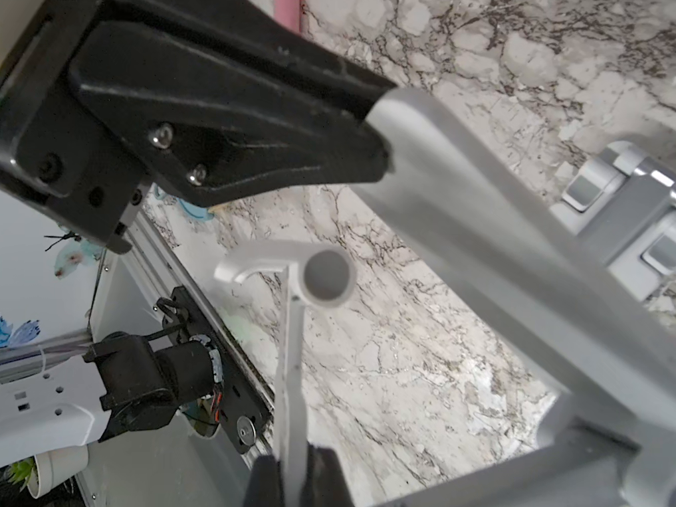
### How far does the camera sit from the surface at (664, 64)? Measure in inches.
10.3 inches

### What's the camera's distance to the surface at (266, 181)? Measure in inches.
4.9 inches

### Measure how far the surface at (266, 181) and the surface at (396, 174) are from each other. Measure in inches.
1.6 inches

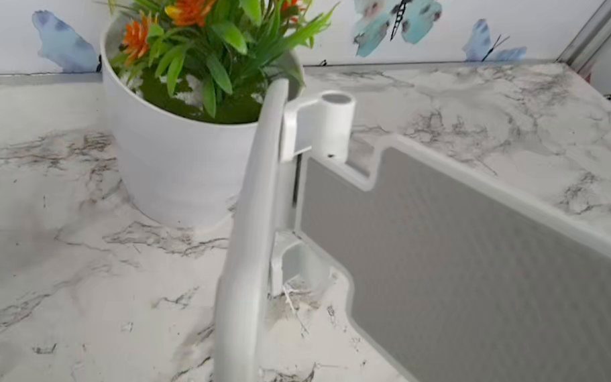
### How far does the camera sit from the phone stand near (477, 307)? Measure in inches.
3.6 inches

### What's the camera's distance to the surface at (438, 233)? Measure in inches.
3.7 inches

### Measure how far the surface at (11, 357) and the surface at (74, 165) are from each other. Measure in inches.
5.6 inches

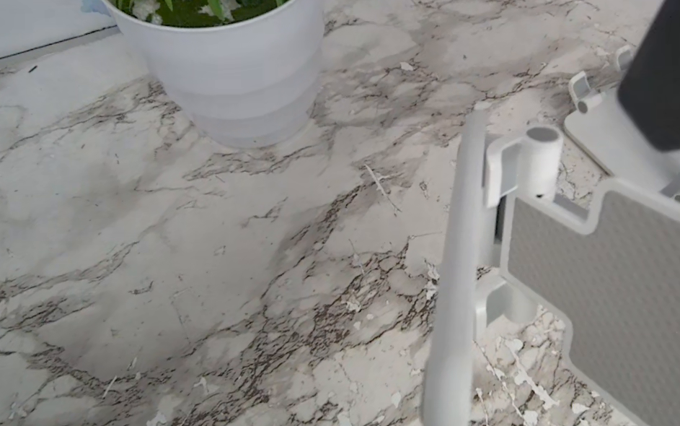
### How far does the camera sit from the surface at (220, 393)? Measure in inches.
11.6 inches

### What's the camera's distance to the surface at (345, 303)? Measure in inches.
12.3 inches

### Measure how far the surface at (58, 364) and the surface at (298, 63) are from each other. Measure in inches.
8.4 inches

